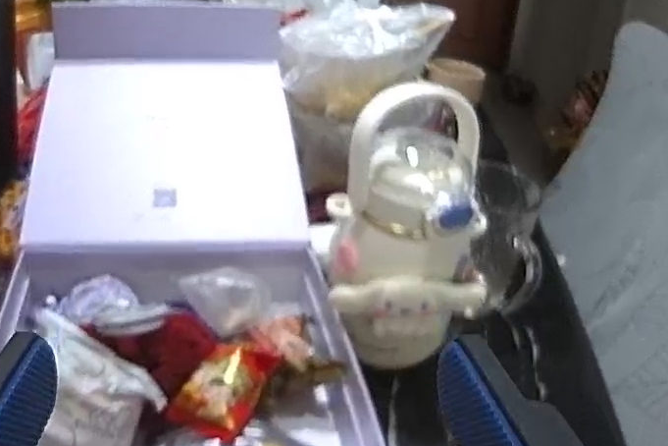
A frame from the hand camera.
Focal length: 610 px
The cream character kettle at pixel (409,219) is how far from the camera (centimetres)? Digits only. 36.1
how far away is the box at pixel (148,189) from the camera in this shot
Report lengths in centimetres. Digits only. 47.6
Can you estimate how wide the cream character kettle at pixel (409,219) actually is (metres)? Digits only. 0.097
